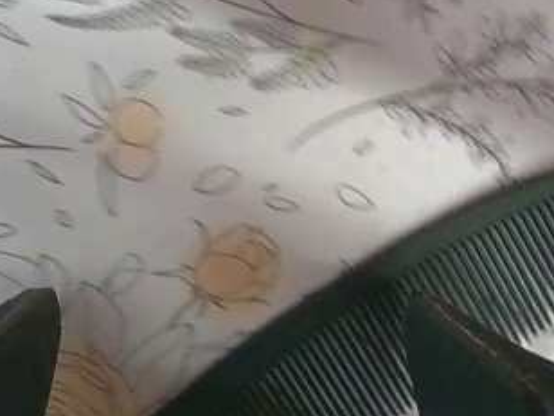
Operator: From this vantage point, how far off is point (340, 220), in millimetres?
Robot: The camera is 159 millimetres from point (340, 220).
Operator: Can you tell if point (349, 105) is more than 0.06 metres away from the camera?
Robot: yep
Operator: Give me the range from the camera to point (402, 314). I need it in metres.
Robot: Approximately 0.16 metres.
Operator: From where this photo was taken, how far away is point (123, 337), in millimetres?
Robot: I'd say 155 millimetres.
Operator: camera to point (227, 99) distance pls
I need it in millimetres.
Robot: Roughly 154 millimetres from the viewpoint.
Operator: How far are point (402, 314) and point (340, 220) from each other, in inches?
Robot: ~1 inch
